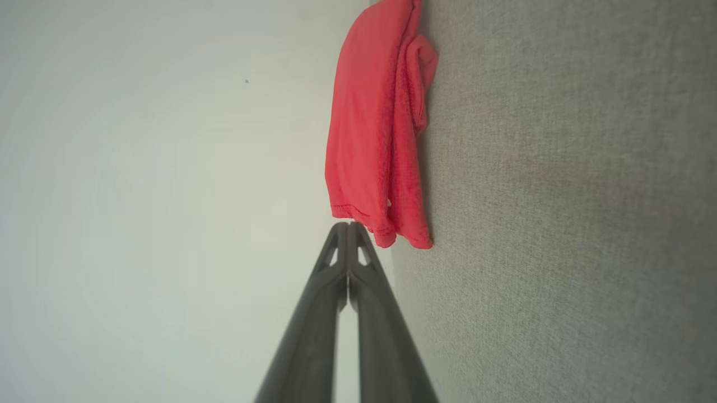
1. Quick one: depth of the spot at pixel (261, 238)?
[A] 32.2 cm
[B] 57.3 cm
[B]
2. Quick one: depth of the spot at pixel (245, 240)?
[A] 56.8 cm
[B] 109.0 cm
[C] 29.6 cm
[A]
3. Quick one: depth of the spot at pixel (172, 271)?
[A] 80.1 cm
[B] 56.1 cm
[B]
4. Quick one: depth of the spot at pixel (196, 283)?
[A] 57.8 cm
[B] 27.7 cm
[A]
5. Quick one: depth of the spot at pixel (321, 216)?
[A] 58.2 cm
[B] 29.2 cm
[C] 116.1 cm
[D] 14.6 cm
[A]
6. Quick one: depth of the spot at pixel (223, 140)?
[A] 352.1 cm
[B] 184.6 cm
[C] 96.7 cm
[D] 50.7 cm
[D]
